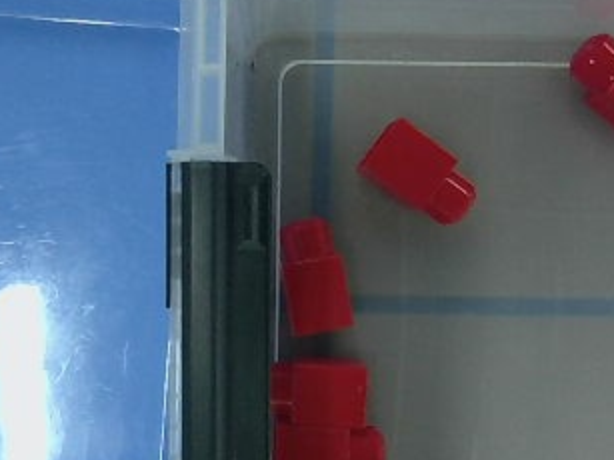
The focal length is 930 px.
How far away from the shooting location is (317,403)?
46.6cm

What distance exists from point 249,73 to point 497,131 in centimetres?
13.8

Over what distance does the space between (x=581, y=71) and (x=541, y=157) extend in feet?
0.157

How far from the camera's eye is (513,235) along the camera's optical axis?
51.4 cm

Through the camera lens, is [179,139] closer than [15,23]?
Yes

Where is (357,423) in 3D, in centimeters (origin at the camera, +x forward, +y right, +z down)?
(47.0, 2.5, 9.8)

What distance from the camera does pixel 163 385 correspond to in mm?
498

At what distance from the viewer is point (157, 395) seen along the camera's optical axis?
498 mm

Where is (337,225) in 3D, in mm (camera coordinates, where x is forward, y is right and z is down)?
(504, 16, -3)

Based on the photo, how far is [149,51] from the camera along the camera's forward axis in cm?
49.7

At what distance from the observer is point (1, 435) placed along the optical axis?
48.8 centimetres

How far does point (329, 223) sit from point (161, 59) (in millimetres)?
126

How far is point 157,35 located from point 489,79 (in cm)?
17.9

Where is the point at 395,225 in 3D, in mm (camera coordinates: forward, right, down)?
(508, 47, -2)

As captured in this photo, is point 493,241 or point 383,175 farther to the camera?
point 493,241

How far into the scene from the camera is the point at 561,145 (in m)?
0.517

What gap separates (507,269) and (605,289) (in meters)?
0.054

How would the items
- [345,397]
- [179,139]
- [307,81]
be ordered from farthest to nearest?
1. [307,81]
2. [345,397]
3. [179,139]

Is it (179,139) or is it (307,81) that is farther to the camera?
(307,81)

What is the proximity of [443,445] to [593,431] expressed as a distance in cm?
8.2

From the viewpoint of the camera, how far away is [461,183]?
481 millimetres

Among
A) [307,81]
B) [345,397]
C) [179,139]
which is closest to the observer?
[179,139]

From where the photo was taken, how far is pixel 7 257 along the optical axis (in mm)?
489
